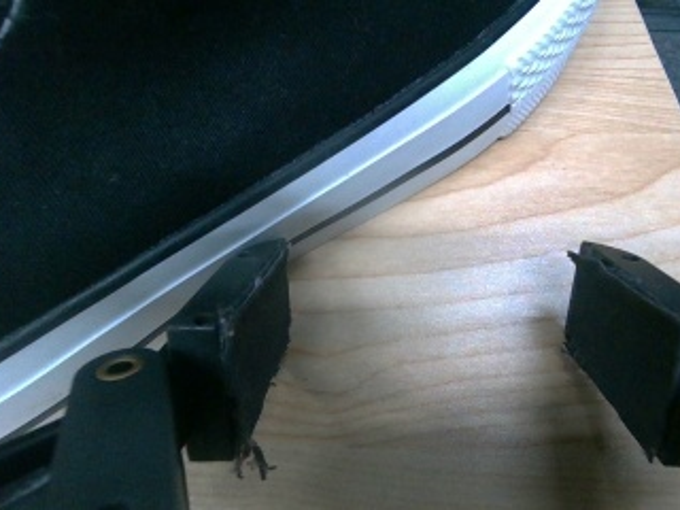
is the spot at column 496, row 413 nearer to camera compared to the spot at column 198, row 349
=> No.
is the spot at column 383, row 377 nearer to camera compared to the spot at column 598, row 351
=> No.
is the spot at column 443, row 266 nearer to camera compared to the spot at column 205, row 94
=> No.
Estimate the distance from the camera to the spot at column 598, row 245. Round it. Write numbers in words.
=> Eight centimetres.
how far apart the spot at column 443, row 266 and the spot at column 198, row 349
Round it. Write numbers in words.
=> Seven centimetres.
